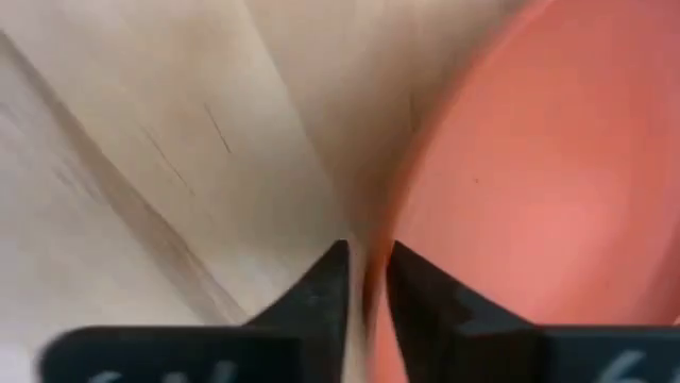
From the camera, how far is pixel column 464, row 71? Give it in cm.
10.5

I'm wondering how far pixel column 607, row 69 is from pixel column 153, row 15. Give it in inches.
5.4

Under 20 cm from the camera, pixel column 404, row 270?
Yes.

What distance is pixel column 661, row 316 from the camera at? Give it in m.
0.159

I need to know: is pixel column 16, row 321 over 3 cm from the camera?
Yes.

